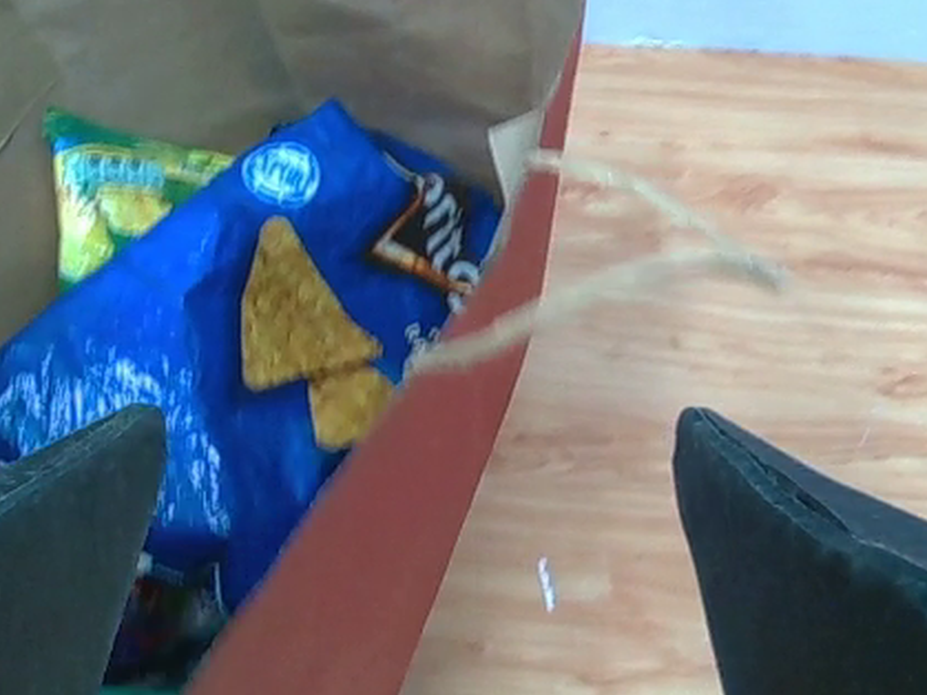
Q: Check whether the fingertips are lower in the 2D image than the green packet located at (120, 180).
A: yes
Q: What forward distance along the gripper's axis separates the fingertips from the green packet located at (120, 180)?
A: approx. 19.7 cm
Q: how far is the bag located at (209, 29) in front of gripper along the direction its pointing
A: approx. 24.4 cm
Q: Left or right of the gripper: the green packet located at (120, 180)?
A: left
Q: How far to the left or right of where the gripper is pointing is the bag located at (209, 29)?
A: left 9.6 cm
